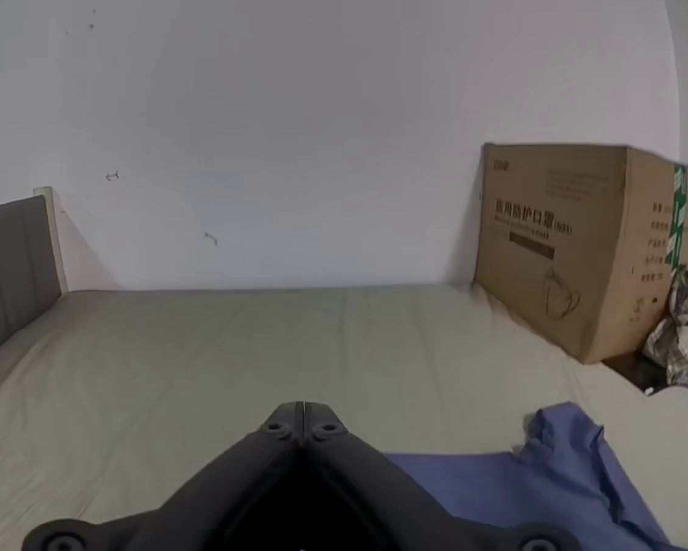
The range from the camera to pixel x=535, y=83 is 1.043m.
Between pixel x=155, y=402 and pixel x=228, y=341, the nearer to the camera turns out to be pixel x=155, y=402.
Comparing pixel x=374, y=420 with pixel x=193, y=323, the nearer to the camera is pixel x=374, y=420.
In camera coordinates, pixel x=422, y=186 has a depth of 1.111m.
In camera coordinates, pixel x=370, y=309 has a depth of 0.975m.
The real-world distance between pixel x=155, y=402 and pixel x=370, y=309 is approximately 0.613m.
